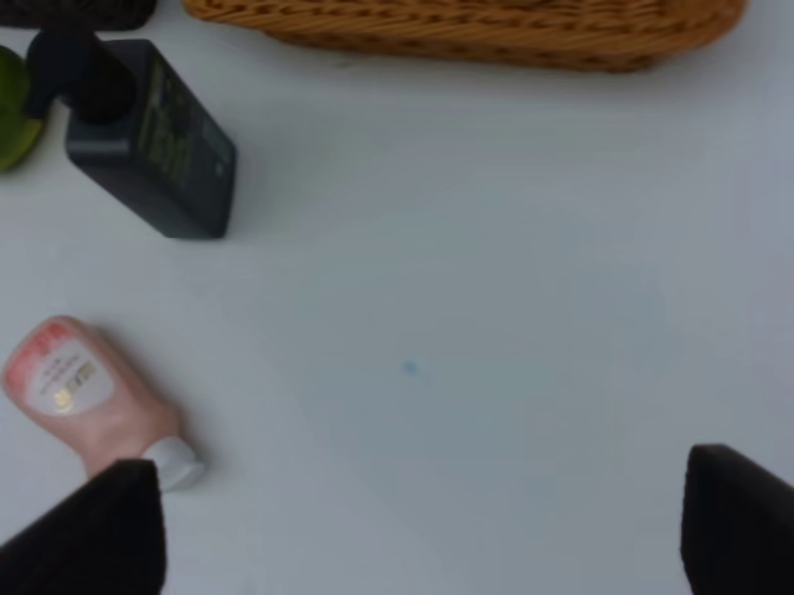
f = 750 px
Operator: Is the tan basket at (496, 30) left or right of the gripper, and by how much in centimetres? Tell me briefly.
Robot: Best guess: 4.6 cm right.
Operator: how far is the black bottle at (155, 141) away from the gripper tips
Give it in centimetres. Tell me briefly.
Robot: 28.1 cm.
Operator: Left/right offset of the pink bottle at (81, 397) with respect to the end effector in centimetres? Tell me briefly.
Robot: Just about 16.2 cm left.
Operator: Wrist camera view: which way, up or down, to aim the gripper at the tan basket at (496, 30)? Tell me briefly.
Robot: Looks like up.
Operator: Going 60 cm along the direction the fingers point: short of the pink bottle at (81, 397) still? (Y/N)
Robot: N.
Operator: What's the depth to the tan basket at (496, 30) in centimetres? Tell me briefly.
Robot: That's 37.5 cm.
